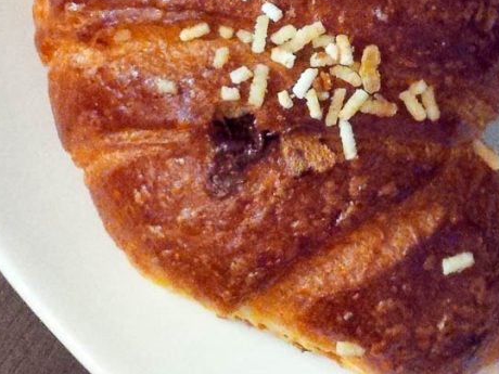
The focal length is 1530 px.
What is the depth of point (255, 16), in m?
0.26
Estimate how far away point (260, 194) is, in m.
0.26
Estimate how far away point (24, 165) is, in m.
0.30
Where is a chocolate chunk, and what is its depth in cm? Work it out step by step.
Pixel: (234, 150)
Edge pixels: (213, 195), (252, 116)
Apparent size = sqrt((252 - 213)^2 + (195 - 116)^2) = 88 px
Real size: about 1.5 cm
Distance from the camera = focal length * real size / apparent size = 1530 * 1.5 / 88 = 26.1 cm
